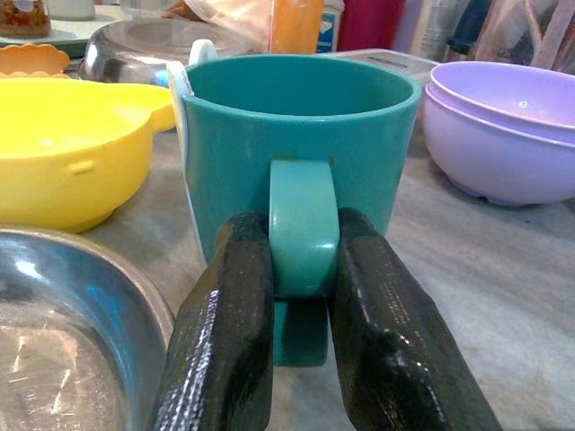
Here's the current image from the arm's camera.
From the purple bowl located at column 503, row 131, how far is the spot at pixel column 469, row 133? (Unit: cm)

2.2 cm

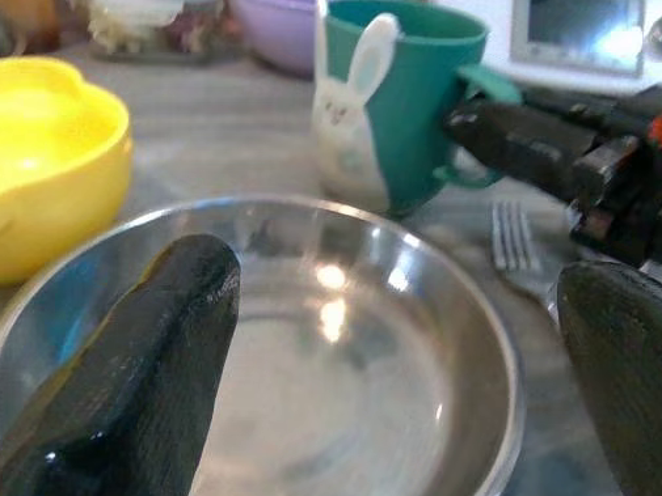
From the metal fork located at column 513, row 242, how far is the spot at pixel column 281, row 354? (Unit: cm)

14.4 cm

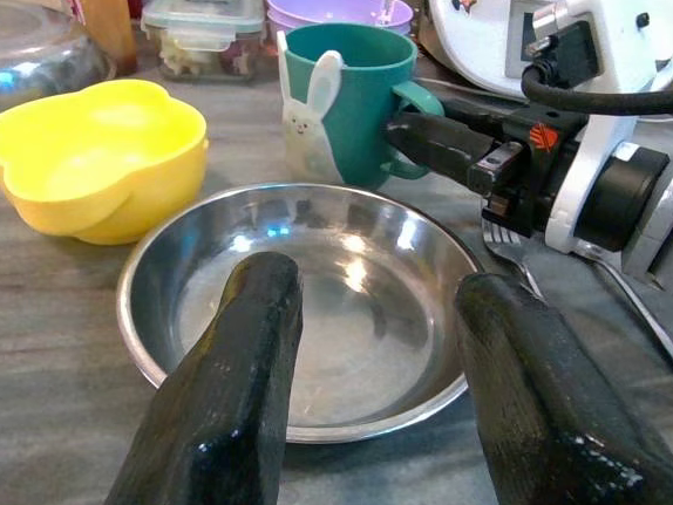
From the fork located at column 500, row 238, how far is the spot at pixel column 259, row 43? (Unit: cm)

32.6 cm

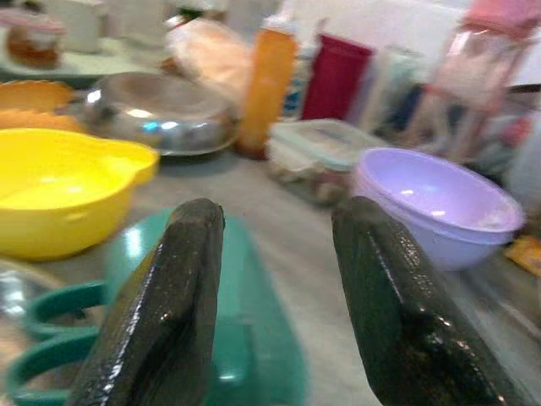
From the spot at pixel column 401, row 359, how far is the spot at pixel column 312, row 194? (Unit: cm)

32.9 cm

